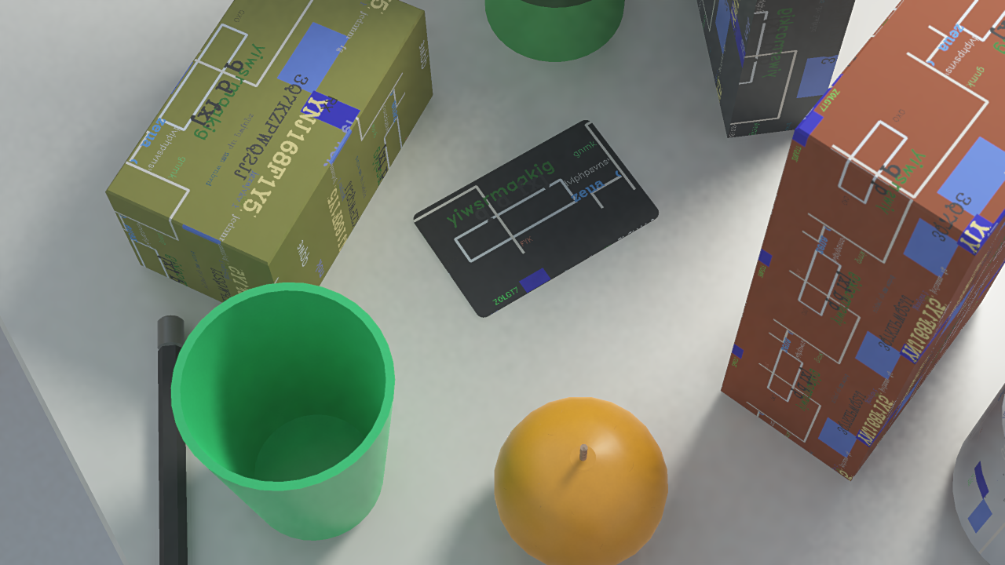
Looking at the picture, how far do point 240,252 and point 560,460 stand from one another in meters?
0.14

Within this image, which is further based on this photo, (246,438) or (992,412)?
(246,438)

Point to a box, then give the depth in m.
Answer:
(878, 232), 0.471 m

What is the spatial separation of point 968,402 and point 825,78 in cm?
13.7

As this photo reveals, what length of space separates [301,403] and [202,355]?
7.4 centimetres

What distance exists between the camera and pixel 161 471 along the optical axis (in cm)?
61.9

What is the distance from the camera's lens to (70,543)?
1343 mm

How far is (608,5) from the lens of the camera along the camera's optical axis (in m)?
0.68

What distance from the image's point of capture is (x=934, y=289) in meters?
0.47

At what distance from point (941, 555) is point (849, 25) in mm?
232

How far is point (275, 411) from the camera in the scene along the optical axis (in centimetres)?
61.9

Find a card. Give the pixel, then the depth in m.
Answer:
(535, 217), 0.670 m

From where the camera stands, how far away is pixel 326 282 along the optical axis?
0.66 m

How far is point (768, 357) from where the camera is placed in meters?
0.58

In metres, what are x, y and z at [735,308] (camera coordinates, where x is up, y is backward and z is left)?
(-0.010, -0.652, -0.091)

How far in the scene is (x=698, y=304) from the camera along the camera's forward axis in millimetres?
653

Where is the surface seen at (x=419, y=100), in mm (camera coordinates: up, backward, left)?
(74, -681, 34)

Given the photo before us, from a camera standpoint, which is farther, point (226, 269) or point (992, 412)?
point (226, 269)

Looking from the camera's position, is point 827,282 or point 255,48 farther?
point 255,48
